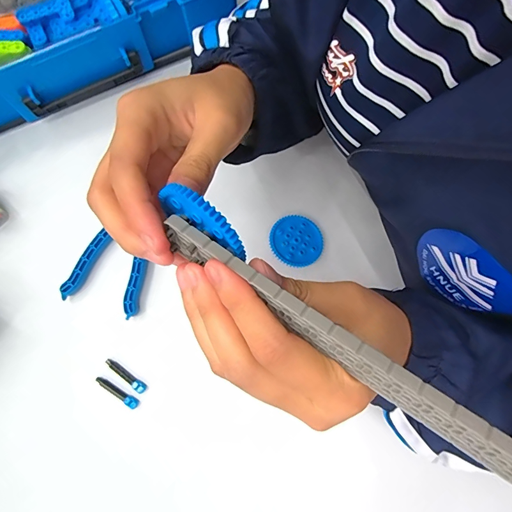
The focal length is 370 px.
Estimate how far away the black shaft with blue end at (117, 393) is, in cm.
31.6
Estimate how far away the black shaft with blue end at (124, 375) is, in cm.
32.3
